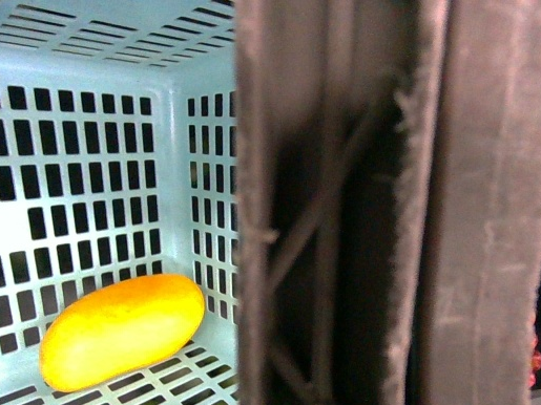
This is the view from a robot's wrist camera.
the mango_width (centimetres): 6.3
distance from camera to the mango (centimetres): 28.5
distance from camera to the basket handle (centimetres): 29.2
